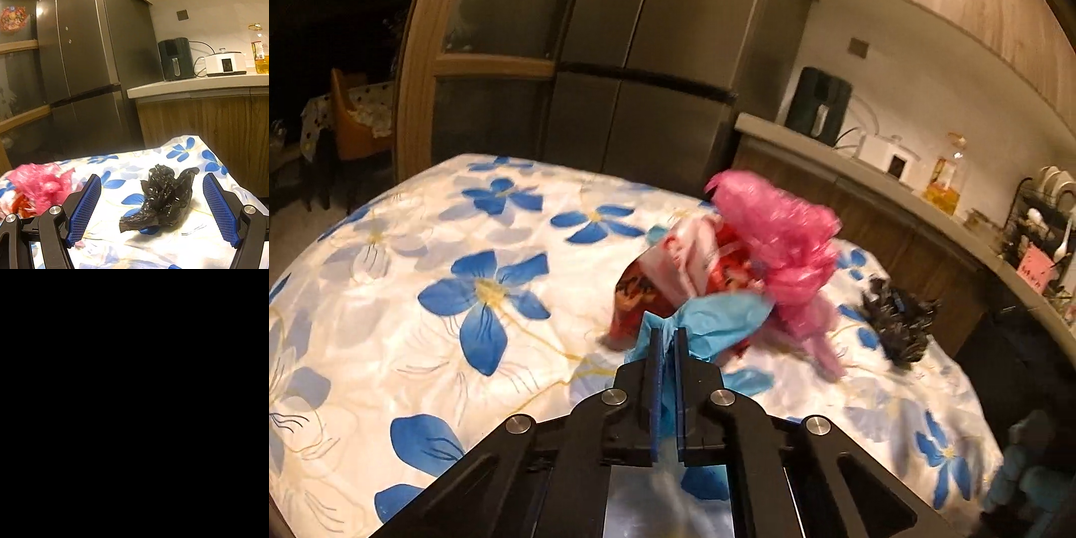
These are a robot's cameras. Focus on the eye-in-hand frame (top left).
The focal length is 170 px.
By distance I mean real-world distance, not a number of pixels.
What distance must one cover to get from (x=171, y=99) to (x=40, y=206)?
0.751 meters

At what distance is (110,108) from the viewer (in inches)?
34.15

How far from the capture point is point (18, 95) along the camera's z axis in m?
1.059

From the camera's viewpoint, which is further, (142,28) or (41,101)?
(41,101)

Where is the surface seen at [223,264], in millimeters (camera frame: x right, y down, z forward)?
(91, 140, 116)

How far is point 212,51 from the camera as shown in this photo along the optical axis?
102.9 cm

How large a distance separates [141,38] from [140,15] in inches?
8.64

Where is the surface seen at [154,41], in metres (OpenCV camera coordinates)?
(0.154, -0.776, 1.217)

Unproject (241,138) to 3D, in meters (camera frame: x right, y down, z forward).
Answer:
(0.514, 0.017, 0.682)

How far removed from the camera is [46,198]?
19.9 centimetres

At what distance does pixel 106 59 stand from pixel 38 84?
0.827 m

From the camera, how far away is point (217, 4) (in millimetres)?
858

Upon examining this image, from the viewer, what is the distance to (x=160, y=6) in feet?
3.590

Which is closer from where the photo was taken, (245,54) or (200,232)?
(200,232)

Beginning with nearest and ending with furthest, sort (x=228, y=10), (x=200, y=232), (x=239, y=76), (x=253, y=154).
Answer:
1. (x=200, y=232)
2. (x=239, y=76)
3. (x=253, y=154)
4. (x=228, y=10)

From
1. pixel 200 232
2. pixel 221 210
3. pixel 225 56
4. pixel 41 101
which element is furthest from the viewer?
pixel 41 101

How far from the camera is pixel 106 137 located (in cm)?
96.2

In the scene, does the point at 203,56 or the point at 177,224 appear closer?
the point at 177,224

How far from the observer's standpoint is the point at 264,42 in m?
0.662

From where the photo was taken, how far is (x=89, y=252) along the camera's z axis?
169 mm

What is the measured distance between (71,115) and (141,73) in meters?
0.551

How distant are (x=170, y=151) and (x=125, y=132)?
475mm

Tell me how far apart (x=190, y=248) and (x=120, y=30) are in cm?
103.1
